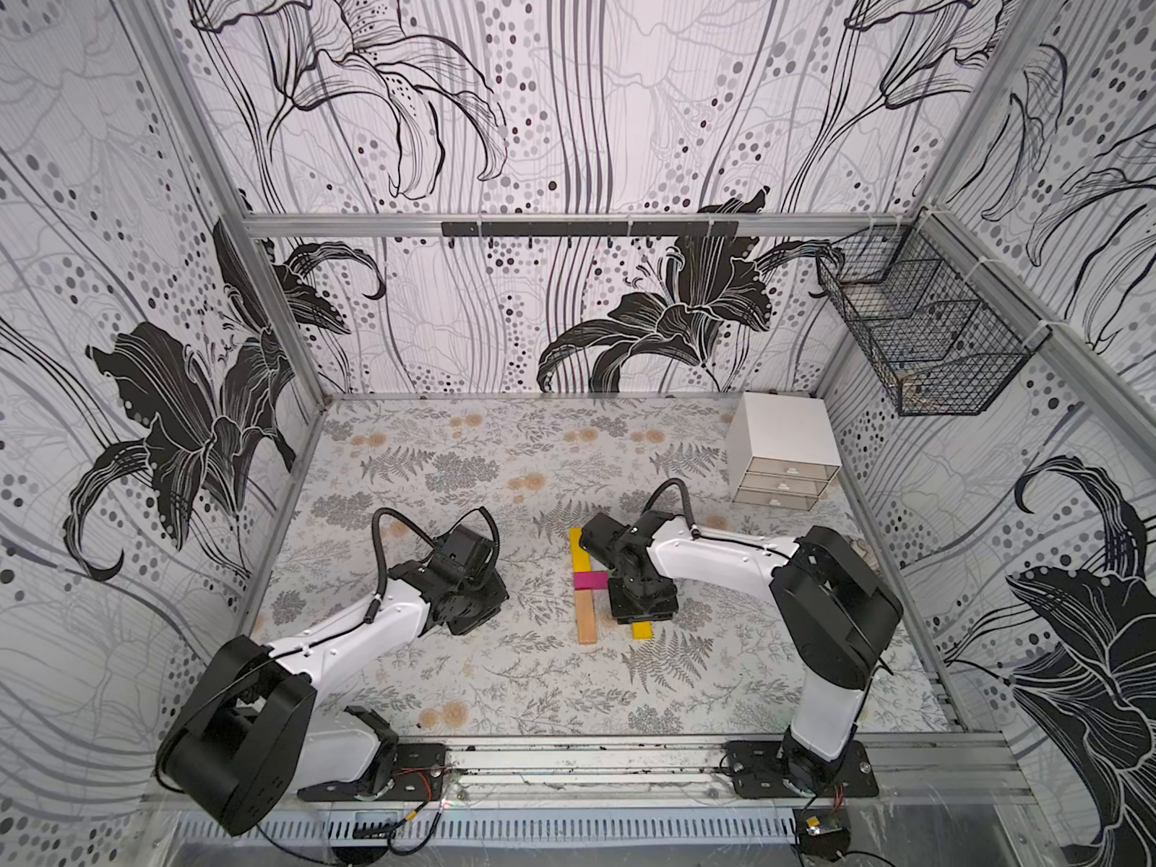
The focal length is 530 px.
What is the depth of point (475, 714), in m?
0.81
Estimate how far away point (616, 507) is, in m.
1.05
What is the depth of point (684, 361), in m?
1.21
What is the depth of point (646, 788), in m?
0.74
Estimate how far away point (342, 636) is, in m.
0.50
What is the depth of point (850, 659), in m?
0.47
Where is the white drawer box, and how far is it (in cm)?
(786, 459), 92.2 cm
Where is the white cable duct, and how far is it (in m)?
(567, 824), 0.715 m
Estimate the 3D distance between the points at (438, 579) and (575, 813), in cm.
39.2
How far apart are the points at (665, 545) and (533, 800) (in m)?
0.42
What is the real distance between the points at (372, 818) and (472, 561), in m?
0.40
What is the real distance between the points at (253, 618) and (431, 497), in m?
0.37
